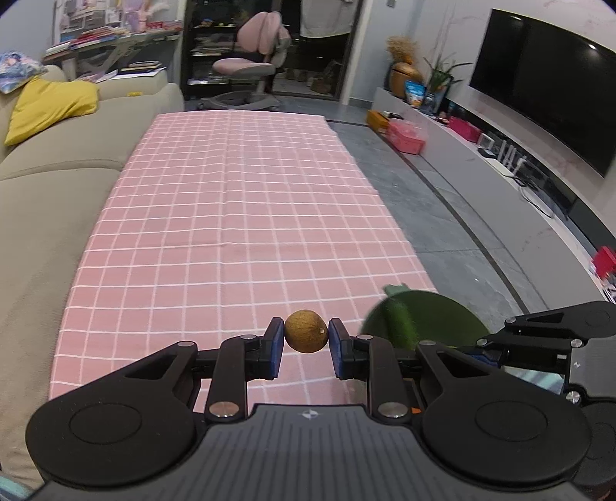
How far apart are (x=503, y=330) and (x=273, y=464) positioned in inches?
6.45

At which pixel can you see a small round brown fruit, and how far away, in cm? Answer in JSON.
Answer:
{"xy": [306, 331], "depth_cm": 14.3}

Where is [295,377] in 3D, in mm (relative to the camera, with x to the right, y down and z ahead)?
(-17, 143, 318)

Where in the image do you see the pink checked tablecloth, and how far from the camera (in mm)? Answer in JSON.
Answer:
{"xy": [246, 216], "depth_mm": 510}

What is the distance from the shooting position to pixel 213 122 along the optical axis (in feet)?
2.696

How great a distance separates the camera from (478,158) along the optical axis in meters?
1.489

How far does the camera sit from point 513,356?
128 millimetres

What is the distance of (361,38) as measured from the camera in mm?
2239

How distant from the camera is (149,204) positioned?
1.605ft

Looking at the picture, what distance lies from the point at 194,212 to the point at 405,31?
302.1 centimetres

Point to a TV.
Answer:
(547,84)

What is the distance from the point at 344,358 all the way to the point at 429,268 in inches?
44.86

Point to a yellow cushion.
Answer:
[50, 104]

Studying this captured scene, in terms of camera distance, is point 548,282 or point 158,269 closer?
point 158,269

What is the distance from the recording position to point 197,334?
332 mm

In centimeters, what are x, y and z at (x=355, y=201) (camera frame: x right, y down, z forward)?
(10.0, -12.0, 60.9)

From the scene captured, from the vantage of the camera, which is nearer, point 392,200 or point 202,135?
point 202,135

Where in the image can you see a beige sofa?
(46,162)

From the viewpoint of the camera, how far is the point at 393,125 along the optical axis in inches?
80.17

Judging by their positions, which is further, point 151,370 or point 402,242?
point 402,242

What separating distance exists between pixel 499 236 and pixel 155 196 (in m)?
1.682

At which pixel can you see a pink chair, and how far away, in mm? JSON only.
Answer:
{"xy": [252, 36], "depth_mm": 1747}

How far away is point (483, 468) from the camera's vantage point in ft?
0.118
